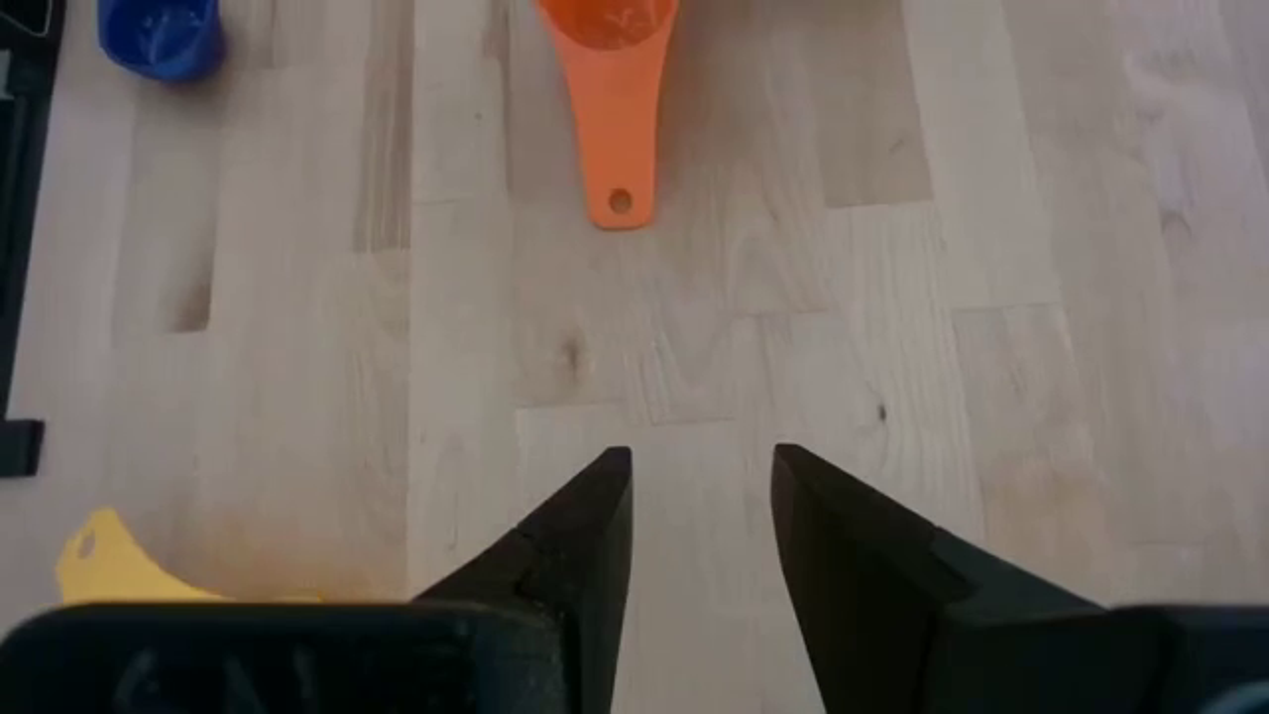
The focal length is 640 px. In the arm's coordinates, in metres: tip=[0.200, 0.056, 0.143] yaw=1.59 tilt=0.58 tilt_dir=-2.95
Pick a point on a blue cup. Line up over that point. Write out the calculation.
Blue cup: pixel (161, 36)
Spot straight below the gripper: (705, 486)
Offset right in the image ≈ -0.260 m
Offset up in the image ≈ 0.215 m
Image right, in the arm's axes = (cos(yaw), sin(yaw)) = (cos(1.59), sin(1.59)) = (-0.019, 1.000)
Image up, in the arm's axes = (-sin(yaw), cos(yaw)) = (-1.000, -0.019)
Move = offset right × image right + offset up × image up = -0.260 × (-0.019, 1.000) + 0.215 × (-1.000, -0.019) = (-0.210, -0.264) m
Target = tip + move = (0.200, 0.056) + (-0.210, -0.264) = (-0.010, -0.208) m
Distance to move = √((-0.210)² + (-0.264)²) = 0.337 m
Lined up before the move (within 0.02 m)? 0.337 ≥ 0.02, so no
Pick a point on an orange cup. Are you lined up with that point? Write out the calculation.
Orange cup: pixel (609, 32)
Spot straight below the gripper: (705, 486)
Offset right in the image ≈ -0.040 m
Offset up in the image ≈ 0.208 m
Image right, in the arm's axes = (cos(yaw), sin(yaw)) = (cos(1.59), sin(1.59)) = (-0.019, 1.000)
Image up, in the arm's axes = (-sin(yaw), cos(yaw)) = (-1.000, -0.019)
Move = offset right × image right + offset up × image up = -0.040 × (-0.019, 1.000) + 0.208 × (-1.000, -0.019) = (-0.207, -0.044) m
Target = tip + move = (0.200, 0.056) + (-0.207, -0.044) = (-0.007, 0.012) m
Distance to move = √((-0.207)² + (-0.044)²) = 0.212 m
Lined up (within 0.02 m)? 0.212 ≥ 0.02, so no
